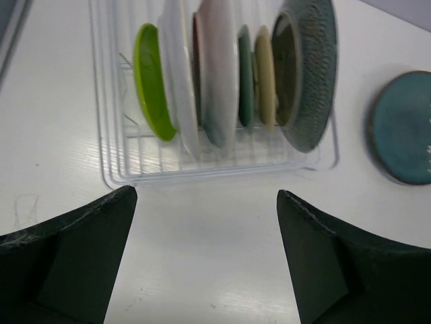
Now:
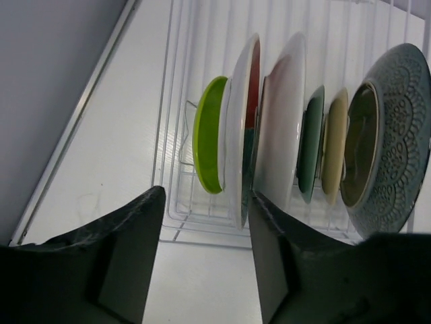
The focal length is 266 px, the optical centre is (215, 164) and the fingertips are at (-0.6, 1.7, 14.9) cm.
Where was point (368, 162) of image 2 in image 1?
[293, 84]
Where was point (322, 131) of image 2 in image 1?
[252, 67]
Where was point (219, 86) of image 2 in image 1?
[148, 33]
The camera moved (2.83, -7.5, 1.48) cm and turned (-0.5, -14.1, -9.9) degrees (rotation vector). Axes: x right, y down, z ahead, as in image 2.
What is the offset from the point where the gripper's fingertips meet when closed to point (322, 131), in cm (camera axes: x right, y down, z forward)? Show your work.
Same point in image 1: (252, 67)
Lens distortion: small
With the camera's turn undone = (252, 67) rotated by (0.5, 14.1, 9.9) degrees = (341, 71)
Disparity in y = 71 - 131 = -60 px
Pixels from centre = 71 - 164 = -93 px
Depth = (focal length × move down - pixels from centre × move ahead) / disparity = (266 × (-7.5) - (-93) × 1.48) / (-60) = (-1995 - (-137.64)) / (-60) = -1857.36 / (-60) = 31.0 cm
Right of the camera = (x - centre x) × depth / focal length = (322 - 215) × 31.0 / 266 = 12.5 cm
Down from the camera = (y - centre y) × depth / focal length = (131 - 164) × 31.0 / 266 = -3.8 cm
From the fingertips = (right, down, depth) - fingertips = (12.5, -3.8, 31.0) - (-0.6, 1.7, 14.9) = (13.1, -5.5, 16.1) cm
If I closed now, would that point be between the fingertips? no
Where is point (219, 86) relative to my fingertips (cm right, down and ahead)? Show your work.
Same point in image 1: (148, 33)
Lens distortion: small
With the camera's turn undone = (148, 33) rotated by (0.5, 14.1, 9.9) degrees = (237, 29)
Disparity in y = 29 - 86 = -57 px
Pixels from centre = 29 - 164 = -135 px
Depth = (focal length × move down - pixels from centre × move ahead) / disparity = (266 × (-7.5) - (-135) × 1.48) / (-57) = (-1995 - (-199.8)) / (-57) = -1795.2 / (-57) = 31.5 cm
Right of the camera = (x - centre x) × depth / focal length = (219 - 215) × 31.5 / 266 = 0.5 cm
Down from the camera = (y - centre y) × depth / focal length = (86 - 164) × 31.5 / 266 = -9.2 cm
From the fingertips = (right, down, depth) - fingertips = (0.5, -9.2, 31.5) - (-0.6, 1.7, 14.9) = (1.1, -10.9, 16.6) cm
If I closed now, would that point be between the fingertips? no
